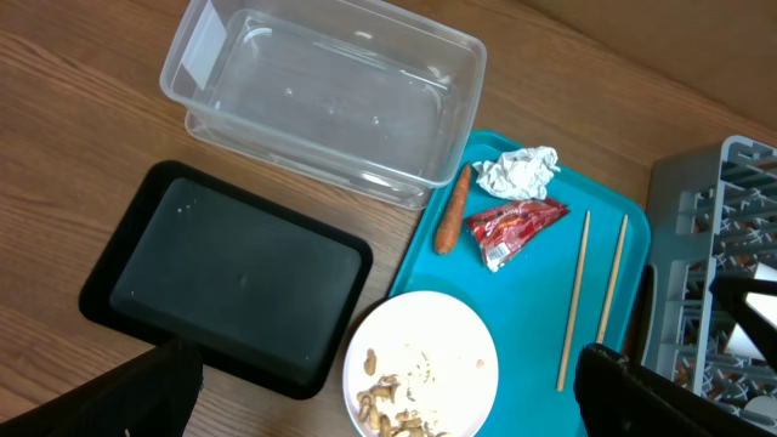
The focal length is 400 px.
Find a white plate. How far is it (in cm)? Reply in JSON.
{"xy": [421, 322], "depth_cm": 47.8}
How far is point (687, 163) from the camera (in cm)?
52.5
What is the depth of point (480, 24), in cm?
57.7
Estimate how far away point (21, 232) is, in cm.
43.8
